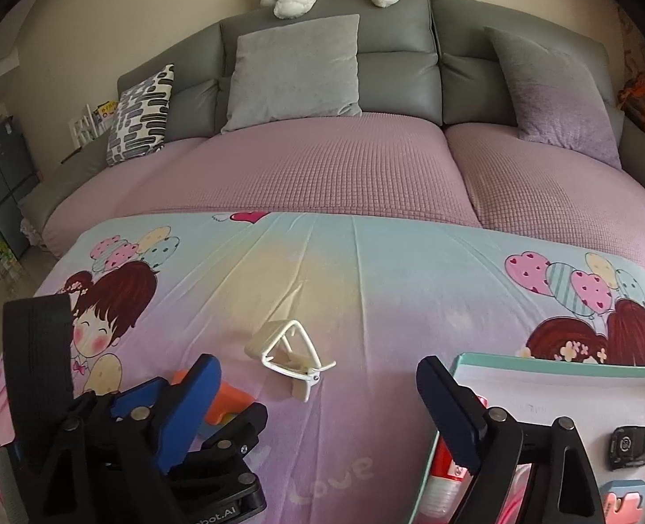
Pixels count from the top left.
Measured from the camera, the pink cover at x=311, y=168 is 0.424 metres away.
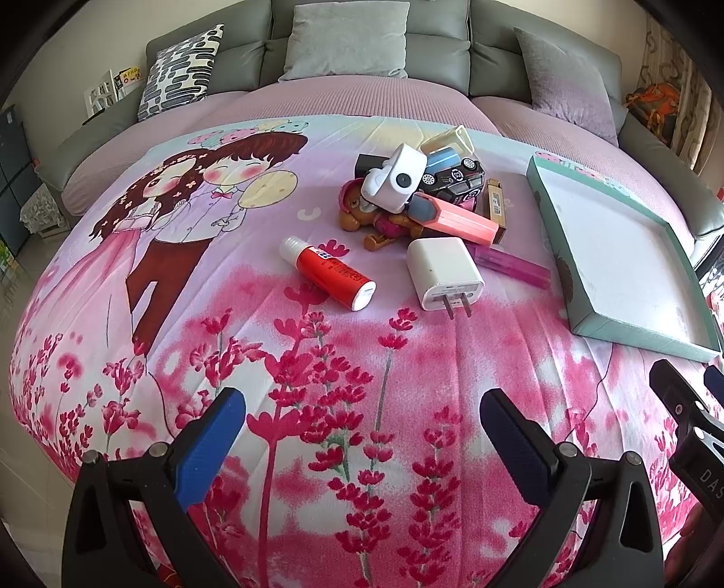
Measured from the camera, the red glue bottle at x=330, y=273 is 0.167 metres away.
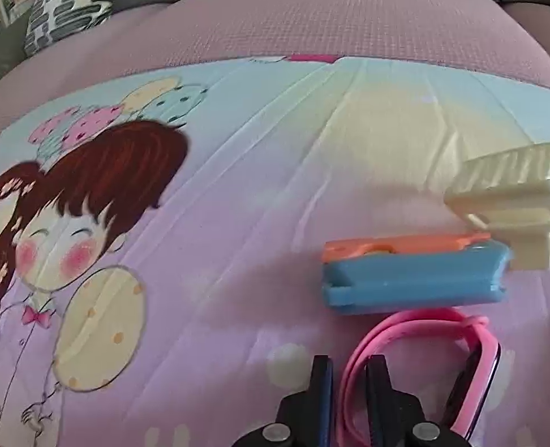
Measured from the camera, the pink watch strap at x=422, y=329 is 0.116 metres away.
